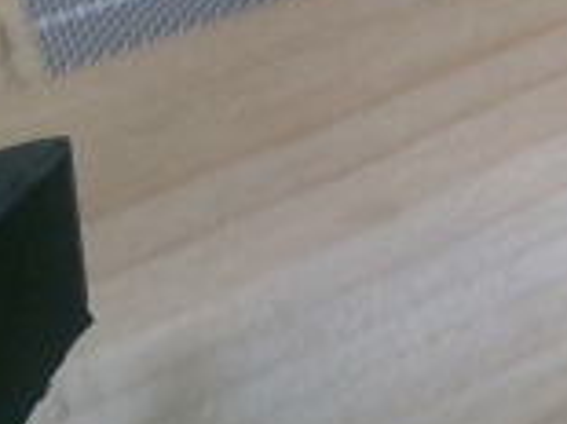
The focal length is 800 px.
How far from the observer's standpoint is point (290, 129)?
151mm

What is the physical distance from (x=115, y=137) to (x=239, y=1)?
0.125 feet

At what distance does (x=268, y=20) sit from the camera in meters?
0.160

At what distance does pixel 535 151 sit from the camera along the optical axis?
5.73 inches

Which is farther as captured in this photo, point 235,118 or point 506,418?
point 235,118

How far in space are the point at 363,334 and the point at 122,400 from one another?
0.040m

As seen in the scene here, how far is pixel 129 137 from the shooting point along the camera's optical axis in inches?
5.99

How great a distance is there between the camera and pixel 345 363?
13.4cm

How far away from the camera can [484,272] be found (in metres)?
0.138

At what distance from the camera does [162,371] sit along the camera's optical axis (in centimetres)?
13.6

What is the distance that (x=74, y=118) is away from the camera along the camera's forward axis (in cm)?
15.5

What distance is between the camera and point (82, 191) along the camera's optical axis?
0.488 feet

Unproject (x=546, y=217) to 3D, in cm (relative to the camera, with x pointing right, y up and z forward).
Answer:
(4.7, -0.1, 14.0)

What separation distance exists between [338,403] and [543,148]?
0.197 ft

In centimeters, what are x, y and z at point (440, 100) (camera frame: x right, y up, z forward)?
(3.1, 2.2, 15.1)

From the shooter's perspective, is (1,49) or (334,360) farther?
(1,49)

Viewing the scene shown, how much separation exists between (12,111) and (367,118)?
6.8 centimetres

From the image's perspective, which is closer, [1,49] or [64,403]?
[64,403]

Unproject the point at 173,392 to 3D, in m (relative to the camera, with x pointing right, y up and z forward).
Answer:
(-0.017, -0.029, 0.134)

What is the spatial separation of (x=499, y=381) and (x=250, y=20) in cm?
8.4
